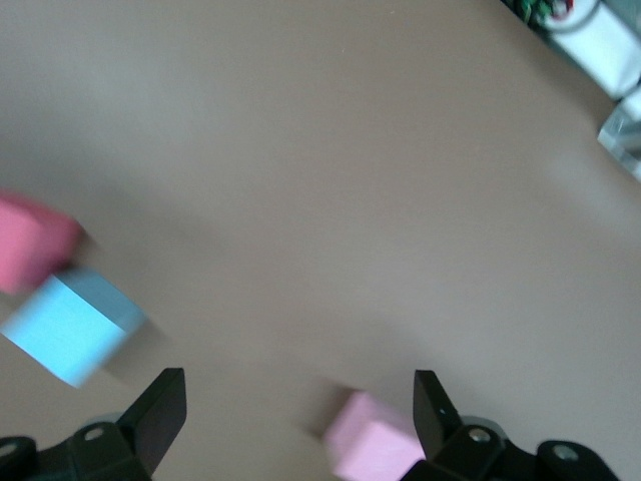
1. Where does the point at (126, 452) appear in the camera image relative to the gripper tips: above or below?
below
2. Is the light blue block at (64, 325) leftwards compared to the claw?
yes
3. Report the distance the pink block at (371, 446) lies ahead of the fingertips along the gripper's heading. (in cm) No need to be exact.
16 cm
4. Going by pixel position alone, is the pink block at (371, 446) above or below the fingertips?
below
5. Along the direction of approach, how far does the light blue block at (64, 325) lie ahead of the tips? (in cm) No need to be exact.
14 cm
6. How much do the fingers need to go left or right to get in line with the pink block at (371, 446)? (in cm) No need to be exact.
right by 5 cm
